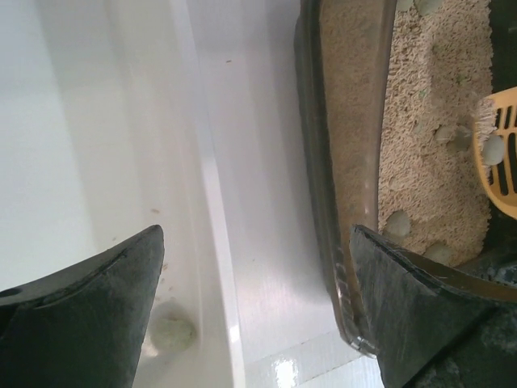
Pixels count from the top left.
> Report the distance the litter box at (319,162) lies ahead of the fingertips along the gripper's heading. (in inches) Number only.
3.6
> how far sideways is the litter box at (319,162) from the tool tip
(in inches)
right by 1.9
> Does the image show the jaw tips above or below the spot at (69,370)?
above
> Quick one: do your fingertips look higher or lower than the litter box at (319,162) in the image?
lower
